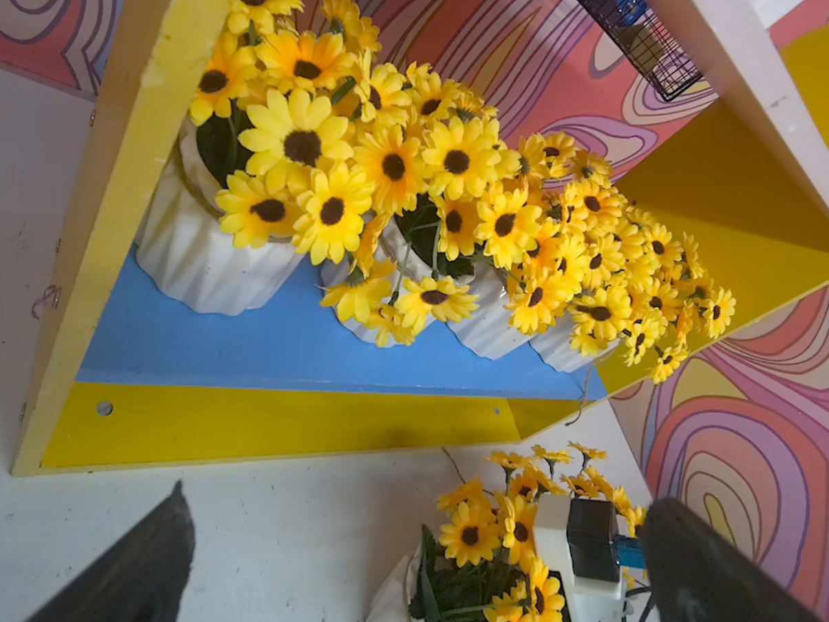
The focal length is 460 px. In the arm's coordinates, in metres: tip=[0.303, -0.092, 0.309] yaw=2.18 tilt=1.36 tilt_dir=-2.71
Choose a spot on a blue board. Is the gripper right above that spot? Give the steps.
Blue board: at (282, 346)
Going straight down, the gripper lands: below the picture
Offset right in the picture: about 0.016 m
Offset up in the picture: about 0.141 m
Picture right, in the arm's axes = (cos(yaw), sin(yaw)) = (cos(2.18), sin(2.18)) = (-0.572, 0.820)
Picture up, in the arm's axes = (-sin(yaw), cos(yaw)) = (-0.820, -0.572)
Move = offset right * picture right + offset up * picture up = 0.016 * (-0.572, 0.820) + 0.141 * (-0.820, -0.572) = (-0.125, -0.068) m
New position = tip + move = (0.303, -0.092) + (-0.125, -0.068) = (0.178, -0.160) m
Distance to move = sqrt((-0.125)^2 + (-0.068)^2) = 0.142 m
Lined up (within 0.02 m)? 0.142 >= 0.02, so no
